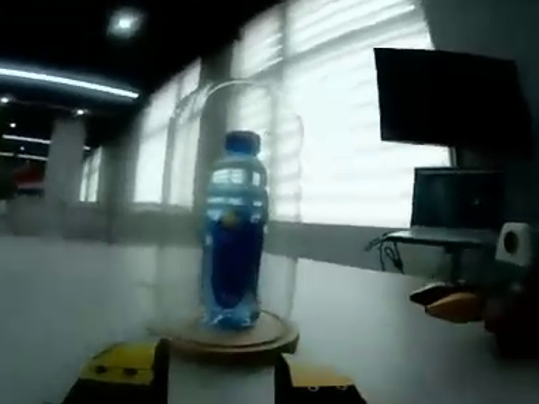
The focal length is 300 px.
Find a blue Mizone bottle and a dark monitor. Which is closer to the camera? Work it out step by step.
Blue Mizone bottle: at (237, 193), depth ≈ 29.6 cm
Dark monitor: at (439, 97), depth ≈ 78.4 cm
Comparison: 29.6 < 78.4
Answer: blue Mizone bottle
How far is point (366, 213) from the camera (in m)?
1.437
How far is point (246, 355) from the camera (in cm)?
24.5
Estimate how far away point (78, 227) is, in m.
1.059
